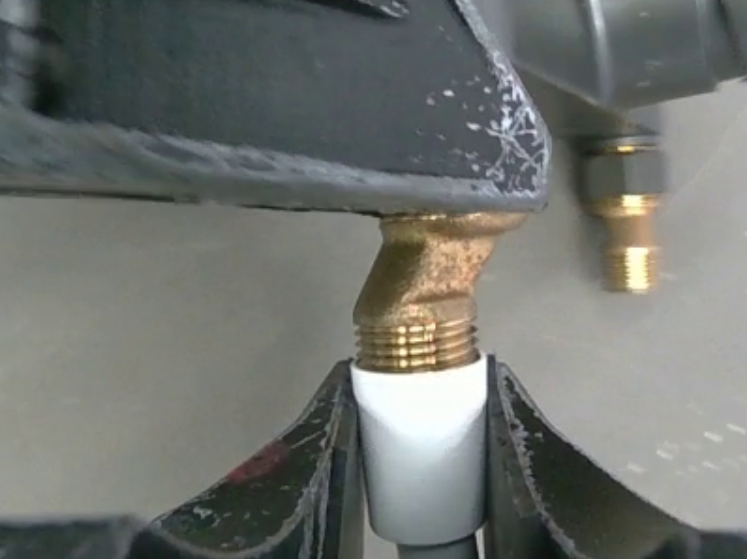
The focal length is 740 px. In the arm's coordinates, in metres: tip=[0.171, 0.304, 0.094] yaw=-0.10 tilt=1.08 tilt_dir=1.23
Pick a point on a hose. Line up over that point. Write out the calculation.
Hose: at (421, 453)
Going straight down, the gripper lands at: (433, 379)
Error right in the picture: about -0.022 m
Error up in the picture: about -0.010 m
Picture right, in the arm's axes = (cos(yaw), sin(yaw)) = (cos(-0.10), sin(-0.10)) = (0.995, -0.100)
Picture up, in the arm's axes = (-sin(yaw), cos(yaw)) = (0.100, 0.995)
Move = error right * picture right + error up * picture up = -0.022 * (0.995, -0.100) + (-0.010) * (0.100, 0.995) = (-0.023, -0.008) m
Target = tip + move = (0.171, 0.304) + (-0.023, -0.008) = (0.148, 0.296) m
Length of the move = sqrt((-0.023)^2 + (-0.008)^2) = 0.024 m
Lined up to begin with (within 0.02 m)? 0.024 >= 0.02, so no
